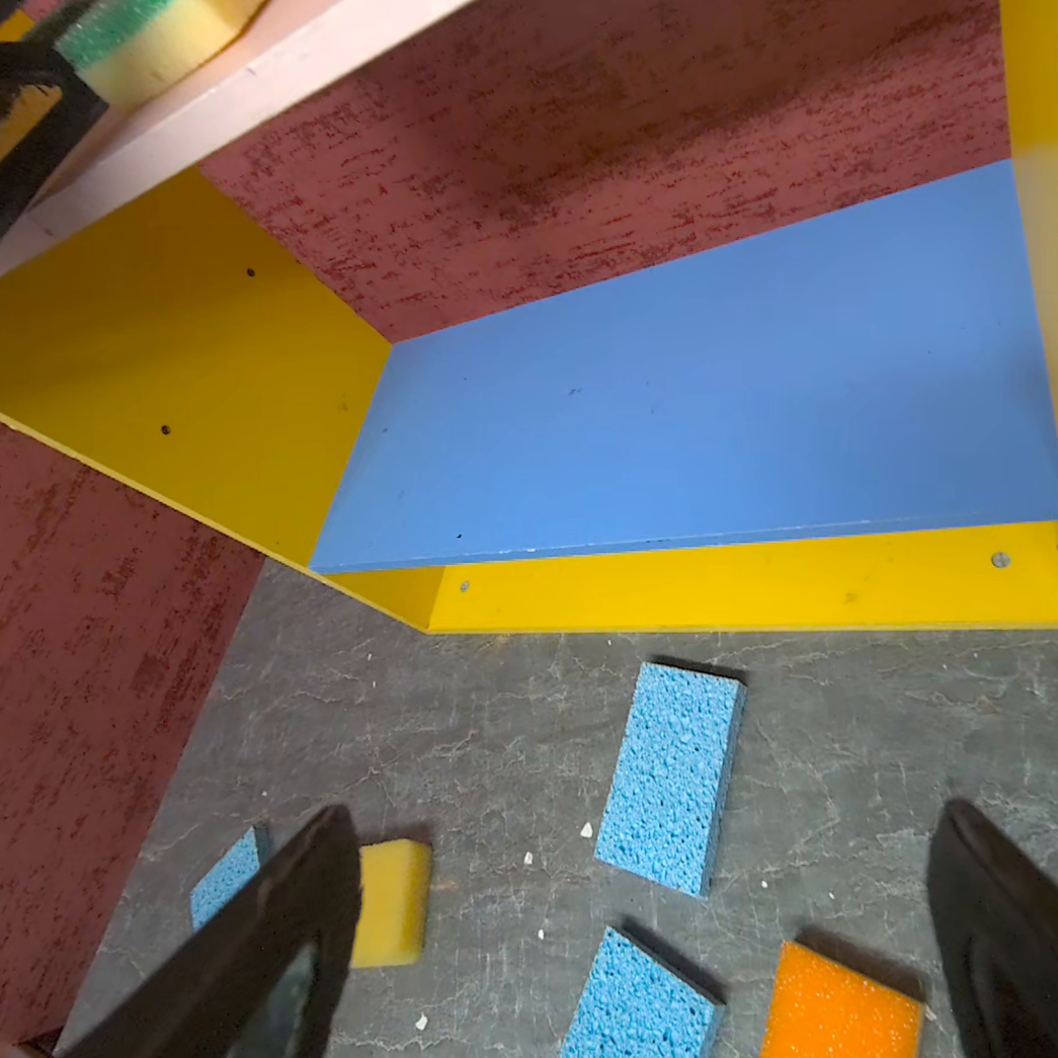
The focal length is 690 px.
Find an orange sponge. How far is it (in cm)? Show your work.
Pixel: (843, 1030)
Edge pixels: (770, 1012), (917, 1040)
Apparent span = sqrt((917 - 770)^2 + (1040 - 1012)^2) = 150 px
Actual span ≈ 6.9 cm
Depth = focal length * actual span / apparent span = 690 * 6.9 / 150 = 31.7 cm
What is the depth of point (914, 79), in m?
0.512
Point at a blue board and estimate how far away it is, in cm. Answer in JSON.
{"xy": [797, 385], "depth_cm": 37.2}
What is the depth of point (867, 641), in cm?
43.2
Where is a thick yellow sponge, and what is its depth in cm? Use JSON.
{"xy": [392, 862], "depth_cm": 49.2}
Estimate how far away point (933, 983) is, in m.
0.338
